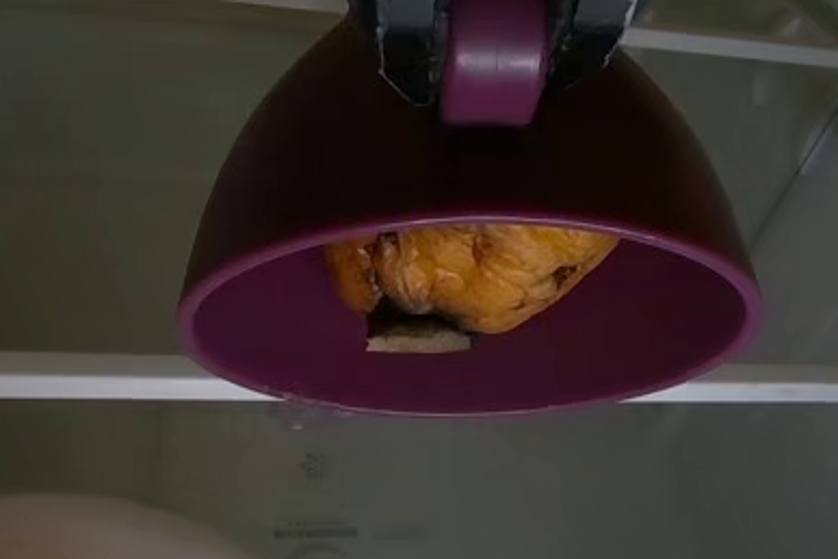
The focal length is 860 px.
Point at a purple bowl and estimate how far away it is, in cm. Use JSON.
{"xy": [464, 176], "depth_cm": 10.8}
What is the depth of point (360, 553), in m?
0.473
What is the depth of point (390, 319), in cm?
17.8
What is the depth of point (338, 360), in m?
0.199
